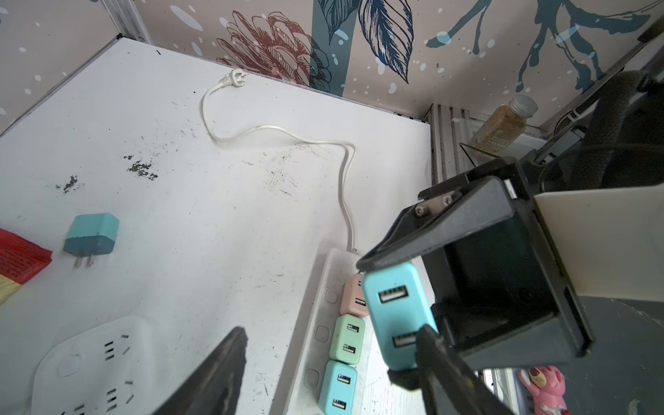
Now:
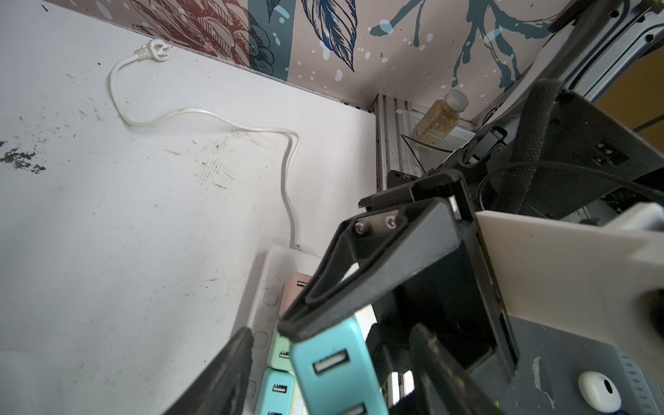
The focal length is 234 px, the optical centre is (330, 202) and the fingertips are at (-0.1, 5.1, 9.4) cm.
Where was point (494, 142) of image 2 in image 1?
[575, 141]
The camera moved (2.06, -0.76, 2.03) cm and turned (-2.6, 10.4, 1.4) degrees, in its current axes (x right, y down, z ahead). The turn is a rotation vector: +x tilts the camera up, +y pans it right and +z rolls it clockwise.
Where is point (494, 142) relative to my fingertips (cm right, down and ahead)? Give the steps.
In image 1: (575, 141)
Lens distortion: small
With the camera's turn undone = (575, 141) rotated by (2.6, -10.4, -1.4) degrees = (500, 135)
Disparity in y = 135 - 142 = -7 px, too small to triangulate
Depth by eye ~ 22.0 cm
Right of the camera ~ 15.5 cm
Down from the camera ~ -5.3 cm
From the fingertips = (right, down, depth) - fingertips = (15.5, -5.3, 22.0) - (-0.1, 5.1, 9.4) = (15.6, -10.4, 12.6) cm
Between the fingers? no
